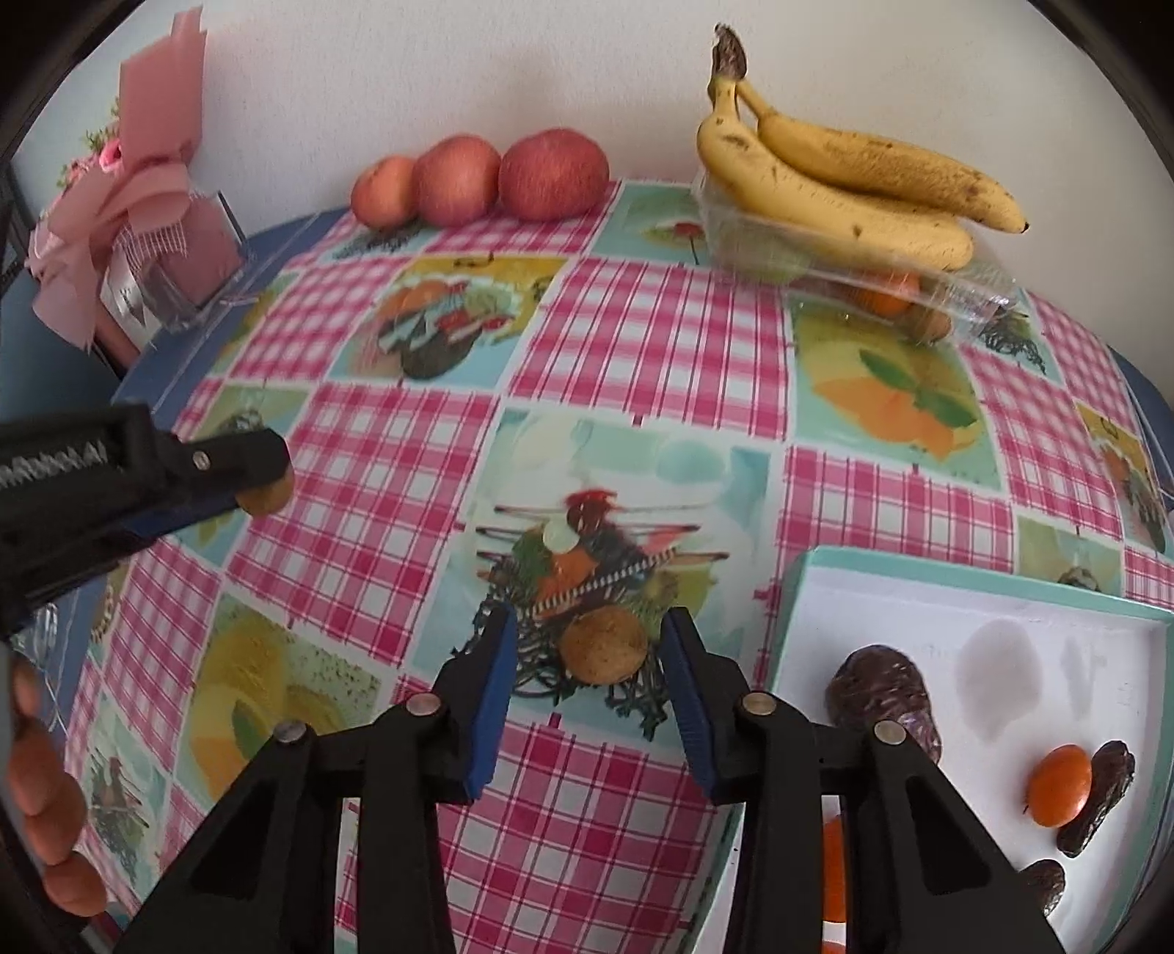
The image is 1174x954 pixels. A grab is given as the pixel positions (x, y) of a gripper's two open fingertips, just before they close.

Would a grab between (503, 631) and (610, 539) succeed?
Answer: No

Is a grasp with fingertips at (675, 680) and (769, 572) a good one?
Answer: No

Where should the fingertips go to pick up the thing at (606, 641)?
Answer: [[547, 693], [665, 603]]

